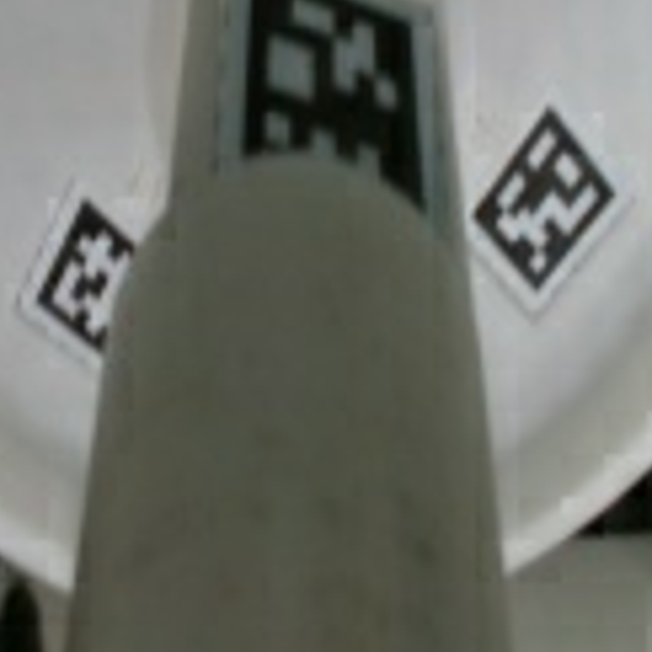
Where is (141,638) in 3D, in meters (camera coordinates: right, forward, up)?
(-0.014, 0.067, -0.014)

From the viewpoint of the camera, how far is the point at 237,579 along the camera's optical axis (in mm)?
66

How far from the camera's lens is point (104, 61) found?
5.85 inches

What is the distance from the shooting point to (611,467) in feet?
0.607

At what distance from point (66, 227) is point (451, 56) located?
0.250ft

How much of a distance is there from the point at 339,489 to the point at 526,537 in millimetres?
135

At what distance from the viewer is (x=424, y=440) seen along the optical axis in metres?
0.070

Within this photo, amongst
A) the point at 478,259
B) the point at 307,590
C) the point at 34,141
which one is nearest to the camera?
the point at 307,590

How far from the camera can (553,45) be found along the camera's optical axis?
0.506 ft

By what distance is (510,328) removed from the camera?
18.4 cm

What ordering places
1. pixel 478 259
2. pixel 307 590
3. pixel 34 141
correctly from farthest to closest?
pixel 478 259, pixel 34 141, pixel 307 590

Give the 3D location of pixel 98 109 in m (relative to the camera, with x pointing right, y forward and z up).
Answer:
(-0.042, 0.153, 0.022)

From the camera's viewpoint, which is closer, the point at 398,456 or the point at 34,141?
the point at 398,456

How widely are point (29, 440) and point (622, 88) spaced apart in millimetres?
129

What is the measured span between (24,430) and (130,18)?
0.213ft

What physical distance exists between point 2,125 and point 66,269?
0.022 metres

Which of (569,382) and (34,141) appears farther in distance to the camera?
(569,382)

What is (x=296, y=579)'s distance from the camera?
6.6 cm

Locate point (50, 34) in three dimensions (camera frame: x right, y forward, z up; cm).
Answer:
(-4.8, 14.6, 2.9)

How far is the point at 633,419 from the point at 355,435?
130 mm

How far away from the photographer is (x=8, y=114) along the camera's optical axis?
0.152 metres

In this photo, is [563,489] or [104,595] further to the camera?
[563,489]

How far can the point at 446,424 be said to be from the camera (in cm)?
7.0
